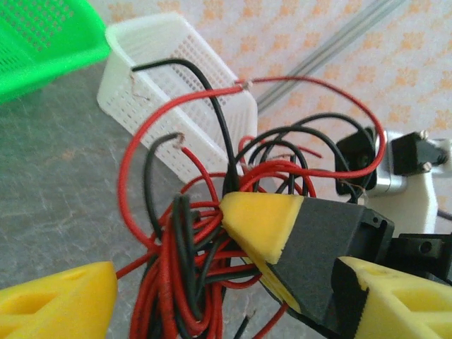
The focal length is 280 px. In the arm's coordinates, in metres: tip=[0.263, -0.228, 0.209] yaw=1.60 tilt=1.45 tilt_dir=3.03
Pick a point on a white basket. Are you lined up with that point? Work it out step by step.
White basket: pixel (129, 97)
Going straight down, the gripper lands at: (162, 305)
Gap right in the picture ≈ -0.045 m
Gap up in the picture ≈ 0.286 m
Picture right, in the arm's axes = (cos(yaw), sin(yaw)) = (cos(1.60), sin(1.60)) = (-0.029, 1.000)
Picture up, in the arm's axes = (-sin(yaw), cos(yaw)) = (-1.000, -0.029)
Move = gap right × picture right + gap up × picture up = -0.045 × (-0.029, 1.000) + 0.286 × (-1.000, -0.029) = (-0.285, -0.053) m
Target = tip + move = (0.263, -0.228) + (-0.285, -0.053) = (-0.022, -0.281) m
Length of the move = √((-0.285)² + (-0.053)²) = 0.290 m
Lined up (within 0.02 m)? 0.290 ≥ 0.02, so no
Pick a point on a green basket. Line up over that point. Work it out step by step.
Green basket: pixel (51, 38)
Going straight down, the gripper lands at: (162, 305)
Gap right in the picture ≈ -0.153 m
Gap up in the picture ≈ 0.307 m
Picture right, in the arm's axes = (cos(yaw), sin(yaw)) = (cos(1.60), sin(1.60)) = (-0.029, 1.000)
Picture up, in the arm's axes = (-sin(yaw), cos(yaw)) = (-1.000, -0.029)
Move = gap right × picture right + gap up × picture up = -0.153 × (-0.029, 1.000) + 0.307 × (-1.000, -0.029) = (-0.303, -0.162) m
Target = tip + move = (0.263, -0.228) + (-0.303, -0.162) = (-0.040, -0.390) m
Length of the move = √((-0.303)² + (-0.162)²) = 0.344 m
Already lined up (within 0.02 m)? 0.344 ≥ 0.02, so no
